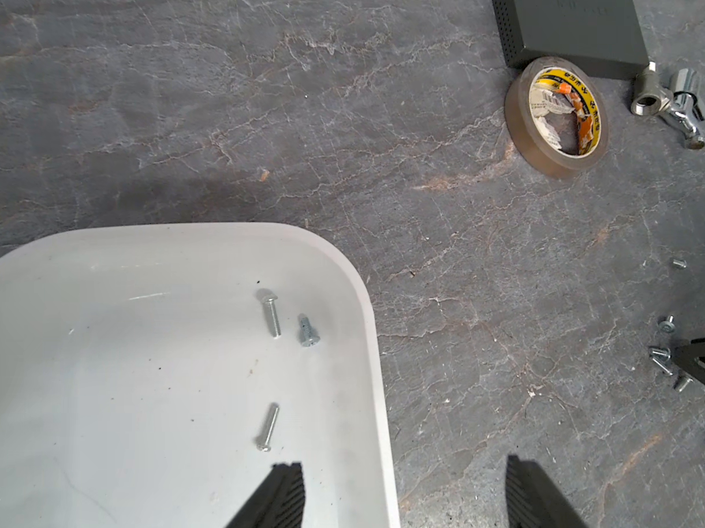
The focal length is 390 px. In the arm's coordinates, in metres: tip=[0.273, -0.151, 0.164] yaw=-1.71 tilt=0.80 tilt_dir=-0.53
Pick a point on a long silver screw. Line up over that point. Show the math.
Long silver screw: pixel (268, 302)
Spot straight below the gripper: (308, 424)
Offset right in the picture ≈ -0.028 m
Offset up in the picture ≈ 0.066 m
Picture right, in the arm's axes = (cos(yaw), sin(yaw)) = (cos(-1.71), sin(-1.71)) = (-0.139, -0.990)
Picture up, in the arm's axes = (-sin(yaw), cos(yaw)) = (0.990, -0.139)
Move = offset right × picture right + offset up × picture up = -0.028 × (-0.139, -0.990) + 0.066 × (0.990, -0.139) = (0.069, 0.019) m
Goal = tip + move = (0.273, -0.151) + (0.069, 0.019) = (0.342, -0.132) m
Distance to move = √(0.069² + 0.019²) = 0.072 m
Lined up before the move (within 0.02 m)? 0.072 ≥ 0.02, so no
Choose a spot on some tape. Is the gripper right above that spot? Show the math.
Tape: pixel (553, 102)
Spot straight below the gripper: (308, 424)
Offset right in the picture ≈ 0.198 m
Offset up in the picture ≈ 0.246 m
Picture right, in the arm's axes = (cos(yaw), sin(yaw)) = (cos(-1.71), sin(-1.71)) = (-0.139, -0.990)
Picture up, in the arm's axes = (-sin(yaw), cos(yaw)) = (0.990, -0.139)
Move = offset right × picture right + offset up × picture up = 0.198 × (-0.139, -0.990) + 0.246 × (0.990, -0.139) = (0.216, -0.230) m
Goal = tip + move = (0.273, -0.151) + (0.216, -0.230) = (0.489, -0.381) m
Distance to move = √(0.216² + (-0.230)²) = 0.316 m
Lined up (within 0.02 m)? 0.316 ≥ 0.02, so no
